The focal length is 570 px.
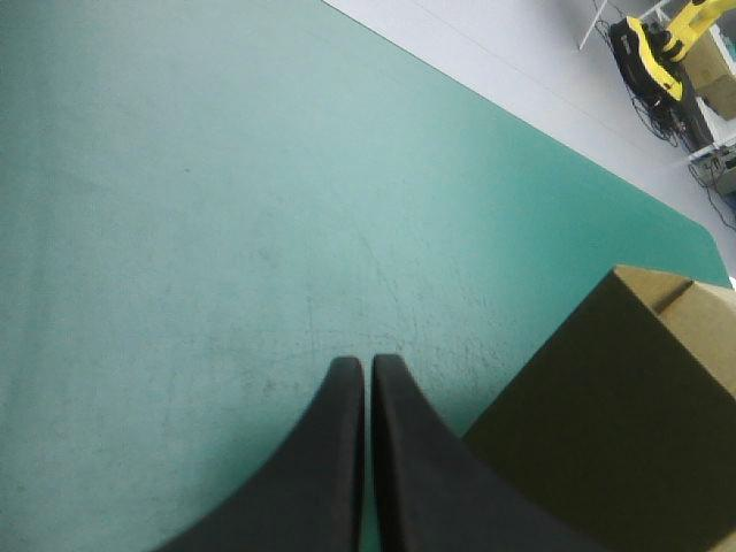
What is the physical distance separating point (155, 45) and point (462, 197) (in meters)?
0.30

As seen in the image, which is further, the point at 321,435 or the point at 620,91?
the point at 620,91

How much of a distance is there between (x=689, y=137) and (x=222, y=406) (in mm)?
3387

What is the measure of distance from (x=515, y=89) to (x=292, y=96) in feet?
5.82

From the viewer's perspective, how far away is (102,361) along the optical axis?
28.2 cm

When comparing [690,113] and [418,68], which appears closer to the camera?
[418,68]

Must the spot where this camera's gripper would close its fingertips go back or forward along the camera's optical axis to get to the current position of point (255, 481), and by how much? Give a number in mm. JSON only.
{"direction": "back", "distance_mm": 47}

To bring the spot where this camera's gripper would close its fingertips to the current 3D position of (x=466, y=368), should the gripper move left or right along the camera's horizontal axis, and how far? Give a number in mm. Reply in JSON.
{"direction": "right", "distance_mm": 79}

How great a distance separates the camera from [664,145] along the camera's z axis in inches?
112.91

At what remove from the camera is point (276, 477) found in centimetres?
7.4

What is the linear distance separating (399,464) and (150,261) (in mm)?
275

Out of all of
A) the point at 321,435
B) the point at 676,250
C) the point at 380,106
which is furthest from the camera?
the point at 676,250

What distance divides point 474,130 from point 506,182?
68mm

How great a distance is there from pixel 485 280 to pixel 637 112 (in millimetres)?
2733

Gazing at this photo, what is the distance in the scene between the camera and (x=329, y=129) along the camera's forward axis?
1.555 ft

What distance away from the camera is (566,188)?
28.08 inches

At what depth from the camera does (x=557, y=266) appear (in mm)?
608

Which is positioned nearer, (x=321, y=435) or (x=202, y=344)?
(x=321, y=435)

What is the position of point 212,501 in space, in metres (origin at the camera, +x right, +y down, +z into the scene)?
(-0.075, 0.126, 0.285)

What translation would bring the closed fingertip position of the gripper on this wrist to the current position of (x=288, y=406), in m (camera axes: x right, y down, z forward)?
(-0.046, 0.062, 0.215)

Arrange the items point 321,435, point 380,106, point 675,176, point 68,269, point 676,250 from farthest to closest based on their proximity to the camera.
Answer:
point 675,176 → point 676,250 → point 380,106 → point 68,269 → point 321,435

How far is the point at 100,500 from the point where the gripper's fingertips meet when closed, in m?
0.20

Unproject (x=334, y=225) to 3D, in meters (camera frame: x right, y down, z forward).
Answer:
(-0.022, -0.016, 0.426)

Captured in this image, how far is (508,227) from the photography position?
0.58 m

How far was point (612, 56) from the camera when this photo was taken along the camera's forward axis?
3.00 metres

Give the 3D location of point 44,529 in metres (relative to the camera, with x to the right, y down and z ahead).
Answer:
(-0.133, 0.117, 0.238)

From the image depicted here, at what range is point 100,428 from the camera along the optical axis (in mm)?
268
